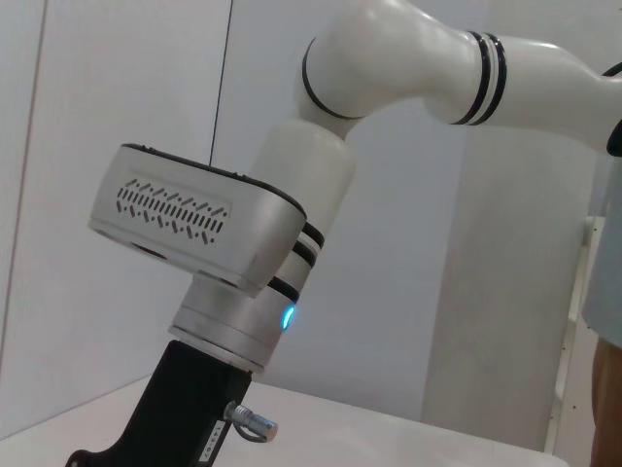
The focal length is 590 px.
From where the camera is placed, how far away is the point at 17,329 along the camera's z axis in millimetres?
601

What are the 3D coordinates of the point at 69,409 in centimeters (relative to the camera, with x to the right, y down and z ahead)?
(-27.7, 20.4, 70.4)

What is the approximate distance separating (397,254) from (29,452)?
0.559 metres

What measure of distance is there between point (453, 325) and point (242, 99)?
1024 millimetres

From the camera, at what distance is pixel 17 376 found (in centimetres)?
61.1

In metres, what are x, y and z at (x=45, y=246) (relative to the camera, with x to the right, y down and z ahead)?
(-0.269, 0.011, 0.620)

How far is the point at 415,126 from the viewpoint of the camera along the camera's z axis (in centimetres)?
89.2

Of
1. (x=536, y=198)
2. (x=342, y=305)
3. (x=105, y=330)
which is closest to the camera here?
(x=105, y=330)

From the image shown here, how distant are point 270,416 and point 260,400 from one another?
5.9 cm

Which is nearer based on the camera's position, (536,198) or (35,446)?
(35,446)

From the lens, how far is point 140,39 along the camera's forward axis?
2.351 ft

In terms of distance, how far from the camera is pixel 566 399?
1.836m

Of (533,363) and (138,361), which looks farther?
(533,363)

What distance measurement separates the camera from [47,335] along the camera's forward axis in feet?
2.115

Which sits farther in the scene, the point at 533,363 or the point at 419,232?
the point at 533,363

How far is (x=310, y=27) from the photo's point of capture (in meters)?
0.886

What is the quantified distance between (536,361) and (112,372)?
136.0 cm

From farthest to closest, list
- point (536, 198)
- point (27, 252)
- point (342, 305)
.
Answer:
point (536, 198)
point (342, 305)
point (27, 252)

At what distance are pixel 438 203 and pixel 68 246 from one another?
53.1 cm

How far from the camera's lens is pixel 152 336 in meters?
0.858

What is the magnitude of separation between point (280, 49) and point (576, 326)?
1378 millimetres

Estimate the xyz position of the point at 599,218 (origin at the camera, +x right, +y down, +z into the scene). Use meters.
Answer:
(0.842, -0.051, 1.710)

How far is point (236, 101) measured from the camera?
904mm
